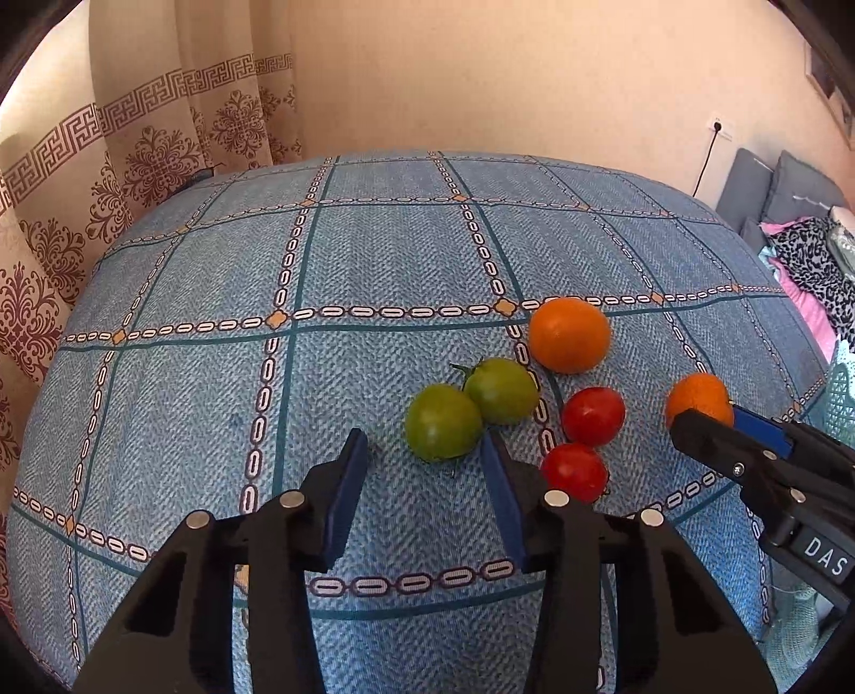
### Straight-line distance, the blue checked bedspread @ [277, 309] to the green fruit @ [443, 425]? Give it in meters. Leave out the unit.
0.116

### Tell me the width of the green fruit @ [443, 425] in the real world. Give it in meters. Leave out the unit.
0.028

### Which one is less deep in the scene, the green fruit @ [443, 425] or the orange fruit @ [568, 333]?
green fruit

